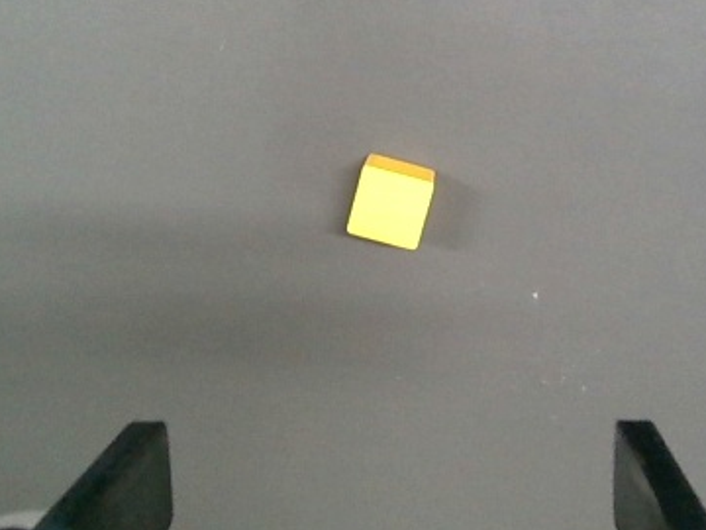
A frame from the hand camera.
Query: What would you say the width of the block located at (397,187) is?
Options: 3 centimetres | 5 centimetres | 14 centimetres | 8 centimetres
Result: 5 centimetres
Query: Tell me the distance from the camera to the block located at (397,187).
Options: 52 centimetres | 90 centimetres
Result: 52 centimetres
